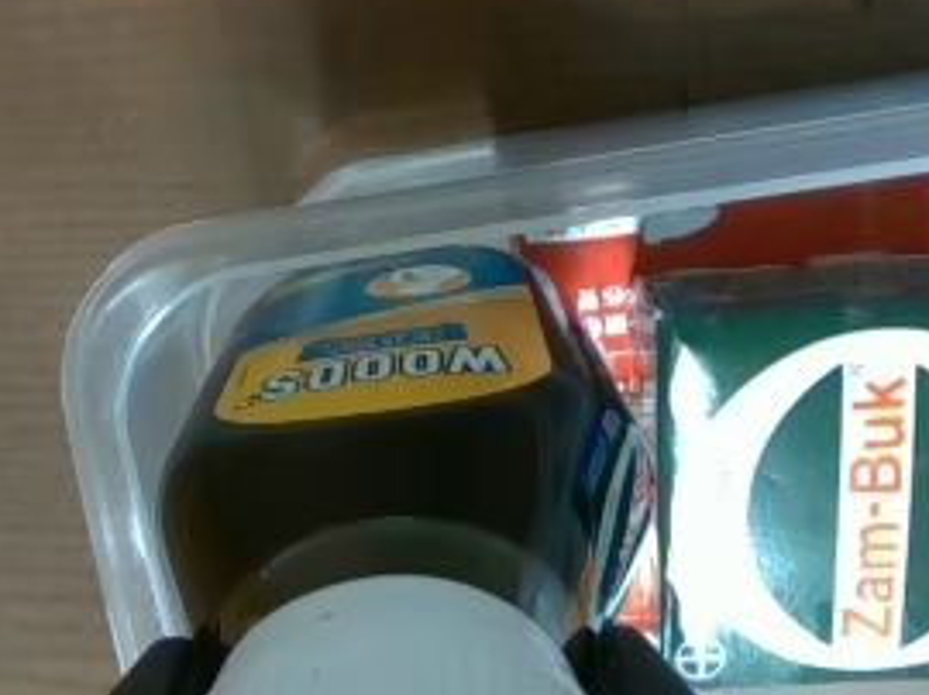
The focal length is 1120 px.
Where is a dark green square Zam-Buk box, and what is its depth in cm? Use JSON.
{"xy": [882, 383], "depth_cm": 15.8}
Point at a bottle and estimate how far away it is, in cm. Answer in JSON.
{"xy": [407, 490], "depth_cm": 9.2}
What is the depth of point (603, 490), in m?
0.102
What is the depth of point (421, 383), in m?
0.105
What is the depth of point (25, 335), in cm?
23.7
